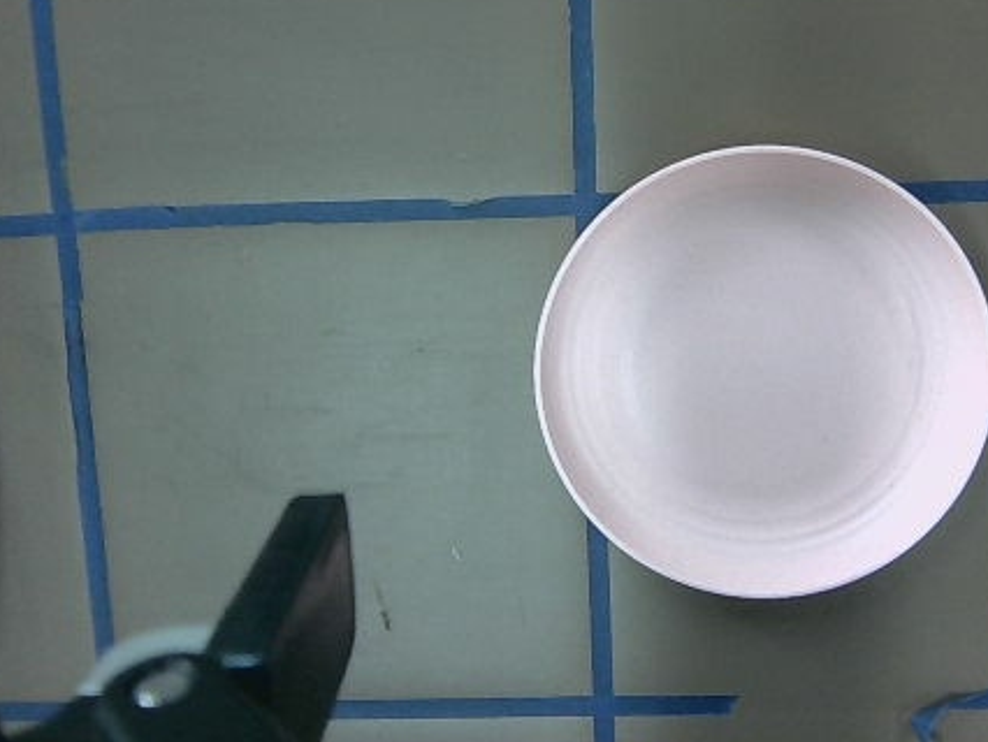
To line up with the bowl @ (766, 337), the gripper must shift right.
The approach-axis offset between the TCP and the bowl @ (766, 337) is 323 mm.
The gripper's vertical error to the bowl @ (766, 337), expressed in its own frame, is 64 mm down.
